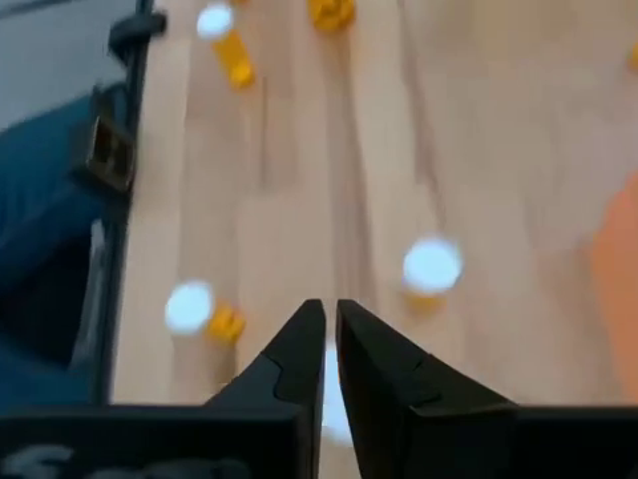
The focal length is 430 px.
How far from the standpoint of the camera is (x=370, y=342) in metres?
0.081

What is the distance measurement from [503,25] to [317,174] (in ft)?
0.583

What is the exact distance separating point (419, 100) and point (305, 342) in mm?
279

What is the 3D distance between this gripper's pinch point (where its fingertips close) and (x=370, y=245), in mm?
183

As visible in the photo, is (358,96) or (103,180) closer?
(103,180)

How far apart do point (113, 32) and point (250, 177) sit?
0.730ft

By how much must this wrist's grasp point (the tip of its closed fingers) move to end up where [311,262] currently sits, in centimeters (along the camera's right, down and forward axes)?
(-0.8, -0.3, 18.3)

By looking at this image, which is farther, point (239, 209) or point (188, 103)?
point (188, 103)

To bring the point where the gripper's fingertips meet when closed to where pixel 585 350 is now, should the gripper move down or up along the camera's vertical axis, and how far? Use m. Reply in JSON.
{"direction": "down", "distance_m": 0.042}

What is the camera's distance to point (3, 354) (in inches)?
21.93

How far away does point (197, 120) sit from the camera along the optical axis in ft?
1.153

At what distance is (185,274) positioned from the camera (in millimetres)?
306

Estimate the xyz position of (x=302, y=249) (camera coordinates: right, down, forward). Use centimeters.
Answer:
(-1.2, 0.7, 29.6)

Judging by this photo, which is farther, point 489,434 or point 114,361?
point 114,361

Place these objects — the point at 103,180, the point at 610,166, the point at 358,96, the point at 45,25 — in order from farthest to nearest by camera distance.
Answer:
the point at 45,25 → the point at 358,96 → the point at 103,180 → the point at 610,166

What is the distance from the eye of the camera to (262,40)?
36.7 cm

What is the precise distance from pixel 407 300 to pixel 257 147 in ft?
0.528

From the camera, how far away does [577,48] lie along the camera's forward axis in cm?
31.1

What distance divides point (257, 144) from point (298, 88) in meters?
0.057

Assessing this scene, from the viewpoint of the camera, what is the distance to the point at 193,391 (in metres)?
0.276

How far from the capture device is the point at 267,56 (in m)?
0.360

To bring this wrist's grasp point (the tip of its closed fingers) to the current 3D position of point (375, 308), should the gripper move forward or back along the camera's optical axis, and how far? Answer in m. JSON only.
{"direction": "forward", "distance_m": 0.165}

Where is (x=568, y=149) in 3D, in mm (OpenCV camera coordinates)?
(159, -58, 288)

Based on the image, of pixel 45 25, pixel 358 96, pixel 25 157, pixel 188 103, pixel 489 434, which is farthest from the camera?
pixel 45 25

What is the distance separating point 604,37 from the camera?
311 mm

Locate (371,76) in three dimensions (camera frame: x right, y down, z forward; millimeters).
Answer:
(39, -125, 334)

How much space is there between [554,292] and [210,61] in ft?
1.040
